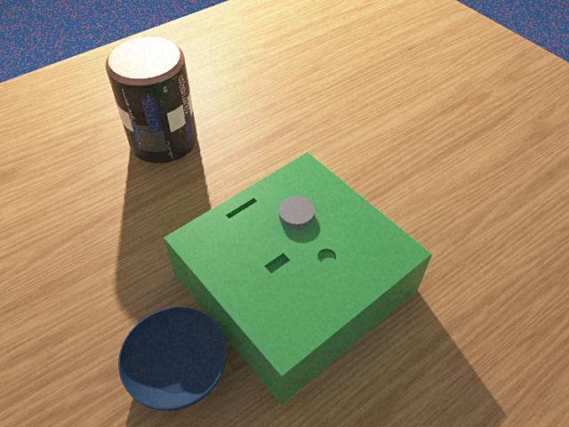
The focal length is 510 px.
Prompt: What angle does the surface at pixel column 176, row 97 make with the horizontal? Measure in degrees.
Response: 90 deg.

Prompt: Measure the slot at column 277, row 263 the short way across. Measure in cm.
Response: 0.9 centimeters.

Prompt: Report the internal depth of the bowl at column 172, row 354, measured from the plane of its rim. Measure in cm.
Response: 2.7 centimeters.

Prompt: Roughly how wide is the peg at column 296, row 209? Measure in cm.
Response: 3.0 centimeters.

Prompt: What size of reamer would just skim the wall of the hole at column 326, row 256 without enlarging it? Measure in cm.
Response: 1.5 centimeters.

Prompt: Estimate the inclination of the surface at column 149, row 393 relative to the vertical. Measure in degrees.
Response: 51 deg.

